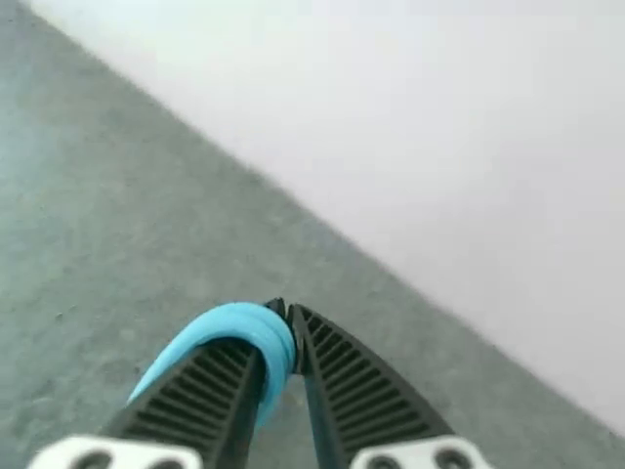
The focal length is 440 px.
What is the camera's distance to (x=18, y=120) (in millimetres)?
392

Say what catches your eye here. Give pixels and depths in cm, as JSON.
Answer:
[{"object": "pale wall", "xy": [439, 127], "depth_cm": 34.1}]

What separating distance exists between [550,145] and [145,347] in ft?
1.089

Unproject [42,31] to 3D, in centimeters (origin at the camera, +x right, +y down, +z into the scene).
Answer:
(-28.6, -20.7, 44.7)

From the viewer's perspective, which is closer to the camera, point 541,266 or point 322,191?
point 541,266

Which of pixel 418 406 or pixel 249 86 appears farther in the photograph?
pixel 249 86

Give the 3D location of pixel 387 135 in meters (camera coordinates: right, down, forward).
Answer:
(0.053, -0.083, 0.367)

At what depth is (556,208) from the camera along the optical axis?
0.343m

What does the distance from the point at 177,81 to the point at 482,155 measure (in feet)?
0.973

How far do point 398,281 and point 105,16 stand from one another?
0.386 m

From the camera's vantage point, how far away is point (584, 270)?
36.8 centimetres

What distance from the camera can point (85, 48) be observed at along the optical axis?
456 mm

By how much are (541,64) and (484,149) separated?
72 mm

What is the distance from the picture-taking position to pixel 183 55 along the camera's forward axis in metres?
0.411

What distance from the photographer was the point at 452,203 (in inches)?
15.08

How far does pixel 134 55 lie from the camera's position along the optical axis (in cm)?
43.7

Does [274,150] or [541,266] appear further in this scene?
[274,150]

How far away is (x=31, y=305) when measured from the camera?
0.324 m
